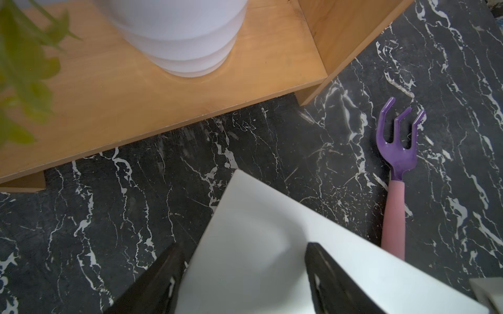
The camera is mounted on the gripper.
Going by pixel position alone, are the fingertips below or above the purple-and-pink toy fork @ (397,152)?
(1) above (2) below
2

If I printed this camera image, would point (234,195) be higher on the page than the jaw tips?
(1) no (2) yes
2

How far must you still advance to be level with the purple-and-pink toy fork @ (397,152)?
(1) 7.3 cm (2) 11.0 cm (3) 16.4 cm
3

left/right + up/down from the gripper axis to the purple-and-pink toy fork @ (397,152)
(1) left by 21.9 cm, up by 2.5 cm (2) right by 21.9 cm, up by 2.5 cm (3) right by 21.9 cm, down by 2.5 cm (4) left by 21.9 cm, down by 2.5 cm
3

